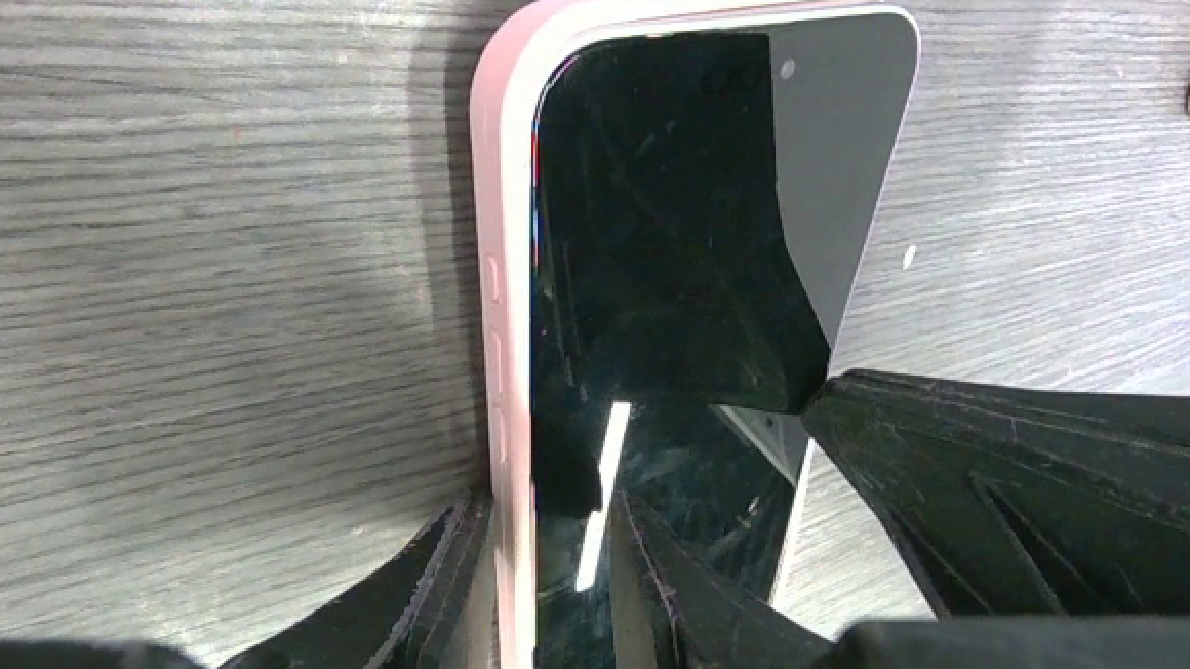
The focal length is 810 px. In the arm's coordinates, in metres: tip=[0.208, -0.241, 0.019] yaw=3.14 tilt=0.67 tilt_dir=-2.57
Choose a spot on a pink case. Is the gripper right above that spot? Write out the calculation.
Pink case: pixel (544, 33)
Spot straight below the gripper: (548, 511)
Gap right in the image: about -0.003 m
Gap up in the image: about 0.081 m
Image right, in the arm's axes = (cos(yaw), sin(yaw)) = (cos(3.14), sin(3.14)) = (-1.000, 0.002)
Image up, in the arm's axes = (-sin(yaw), cos(yaw)) = (-0.002, -1.000)
Move = gap right * image right + gap up * image up = -0.003 * (-1.000, 0.002) + 0.081 * (-0.002, -1.000) = (0.003, -0.081) m
Goal = tip + move = (0.208, -0.241) + (0.003, -0.081) = (0.211, -0.322) m
Distance to move = sqrt(0.003^2 + (-0.081)^2) = 0.081 m
Lined up (within 0.02 m)? 0.081 >= 0.02, so no
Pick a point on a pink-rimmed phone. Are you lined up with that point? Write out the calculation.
Pink-rimmed phone: pixel (635, 111)
Spot straight below the gripper: (548, 511)
Gap right in the image: about 0.012 m
Gap up in the image: about 0.070 m
Image right, in the arm's axes = (cos(yaw), sin(yaw)) = (cos(3.14), sin(3.14)) = (-1.000, 0.002)
Image up, in the arm's axes = (-sin(yaw), cos(yaw)) = (-0.002, -1.000)
Move = gap right * image right + gap up * image up = 0.012 * (-1.000, 0.002) + 0.070 * (-0.002, -1.000) = (-0.012, -0.070) m
Goal = tip + move = (0.208, -0.241) + (-0.012, -0.070) = (0.196, -0.311) m
Distance to move = sqrt((-0.012)^2 + (-0.070)^2) = 0.071 m
Lined up (within 0.02 m)? 0.071 >= 0.02, so no
